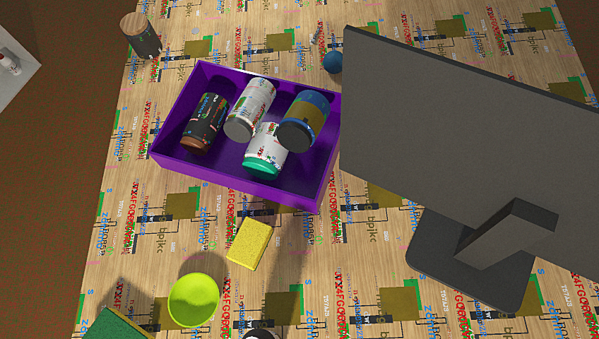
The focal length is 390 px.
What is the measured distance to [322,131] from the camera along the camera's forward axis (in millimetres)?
902

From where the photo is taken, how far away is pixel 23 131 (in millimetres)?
1839

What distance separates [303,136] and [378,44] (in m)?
0.37

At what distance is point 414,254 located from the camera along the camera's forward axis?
76.2 centimetres

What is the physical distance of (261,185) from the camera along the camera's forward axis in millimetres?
778

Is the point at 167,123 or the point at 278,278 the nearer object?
the point at 278,278

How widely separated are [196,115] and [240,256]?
0.33 metres

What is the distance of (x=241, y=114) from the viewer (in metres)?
0.78

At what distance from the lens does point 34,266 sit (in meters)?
1.56

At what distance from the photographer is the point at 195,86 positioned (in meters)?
0.94

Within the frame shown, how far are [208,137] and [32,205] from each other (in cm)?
126.7

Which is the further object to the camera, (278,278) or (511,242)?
(278,278)

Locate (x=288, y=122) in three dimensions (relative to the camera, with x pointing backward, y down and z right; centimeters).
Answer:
(-75.7, -9.2, -2.1)

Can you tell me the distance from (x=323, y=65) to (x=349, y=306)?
555 millimetres

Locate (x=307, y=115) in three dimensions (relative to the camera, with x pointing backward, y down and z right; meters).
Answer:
(-0.767, -0.107, 0.016)

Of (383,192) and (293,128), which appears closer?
(293,128)

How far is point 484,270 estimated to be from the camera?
739 mm
